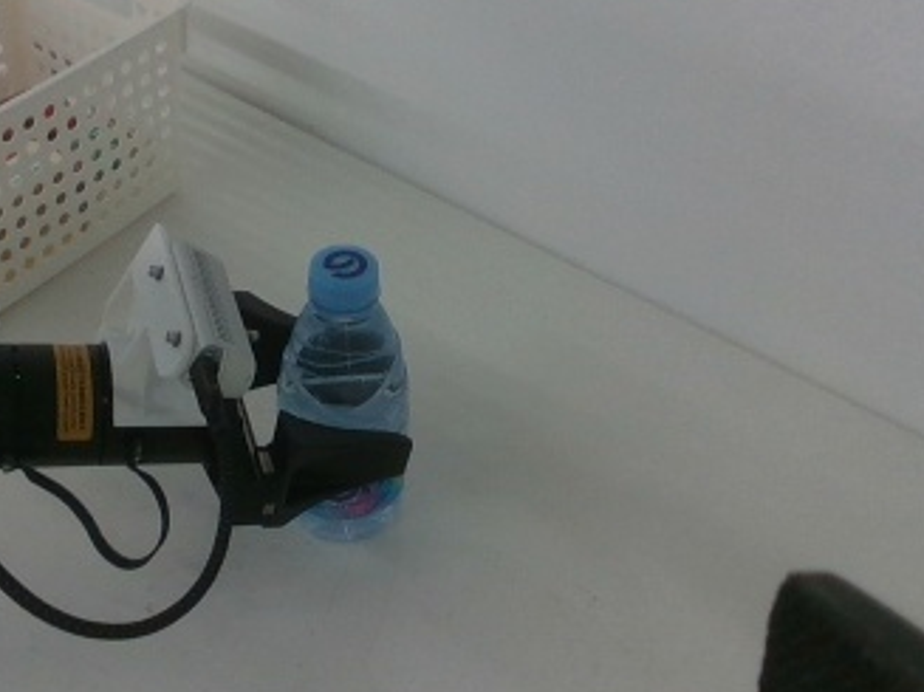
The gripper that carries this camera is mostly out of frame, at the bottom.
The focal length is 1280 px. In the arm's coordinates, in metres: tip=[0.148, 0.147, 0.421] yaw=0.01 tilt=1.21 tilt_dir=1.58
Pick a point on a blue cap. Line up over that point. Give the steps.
Blue cap: at (343, 269)
Going straight down, the gripper lands: below the picture
Gap right in the picture: about 0.012 m
Gap up in the picture: about 0.360 m
Picture right, in the arm's axes = (cos(yaw), sin(yaw)) = (cos(0.01), sin(0.01)) = (1.000, 0.010)
Picture up, in the arm's axes = (-sin(yaw), cos(yaw)) = (-0.010, 1.000)
Move = gap right * picture right + gap up * picture up = 0.012 * (1.000, 0.010) + 0.360 * (-0.010, 1.000) = (0.008, 0.360) m
Goal = tip + move = (0.148, 0.147) + (0.008, 0.360) = (0.156, 0.507) m
Length of the move = sqrt(0.008^2 + 0.360^2) = 0.360 m
Lined up before moving (within 0.02 m)? 0.360 >= 0.02, so no
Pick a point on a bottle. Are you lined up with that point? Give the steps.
Bottle: at (343, 382)
Going straight down, the gripper lands: below the picture
Gap right in the picture: about 0.012 m
Gap up in the picture: about 0.338 m
Picture right, in the arm's axes = (cos(yaw), sin(yaw)) = (cos(0.01), sin(0.01)) = (1.000, 0.010)
Picture up, in the arm's axes = (-sin(yaw), cos(yaw)) = (-0.010, 1.000)
Move = gap right * picture right + gap up * picture up = 0.012 * (1.000, 0.010) + 0.338 * (-0.010, 1.000) = (0.009, 0.338) m
Goal = tip + move = (0.148, 0.147) + (0.009, 0.338) = (0.157, 0.485) m
Length of the move = sqrt(0.009^2 + 0.338^2) = 0.338 m
Lined up (within 0.02 m)? 0.338 >= 0.02, so no
